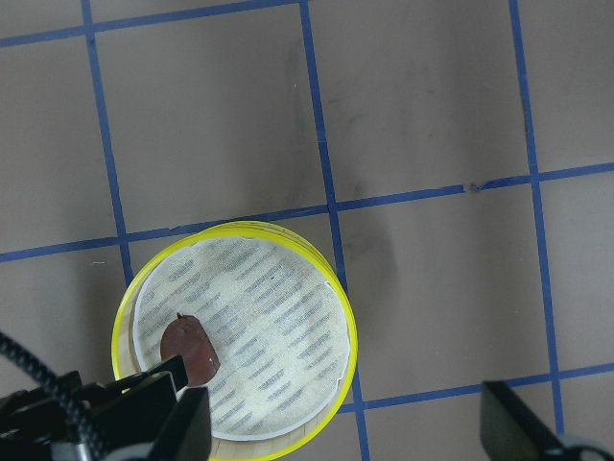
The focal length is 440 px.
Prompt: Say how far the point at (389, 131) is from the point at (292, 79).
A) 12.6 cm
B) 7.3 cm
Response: A

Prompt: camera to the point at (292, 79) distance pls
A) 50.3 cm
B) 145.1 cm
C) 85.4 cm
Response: A

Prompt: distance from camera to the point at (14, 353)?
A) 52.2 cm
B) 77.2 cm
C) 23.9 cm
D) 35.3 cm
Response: C

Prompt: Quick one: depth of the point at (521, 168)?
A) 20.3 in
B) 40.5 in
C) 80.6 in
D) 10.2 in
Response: A

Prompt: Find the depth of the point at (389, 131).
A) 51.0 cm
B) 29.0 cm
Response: A

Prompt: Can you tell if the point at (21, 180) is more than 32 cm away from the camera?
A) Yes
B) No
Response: A

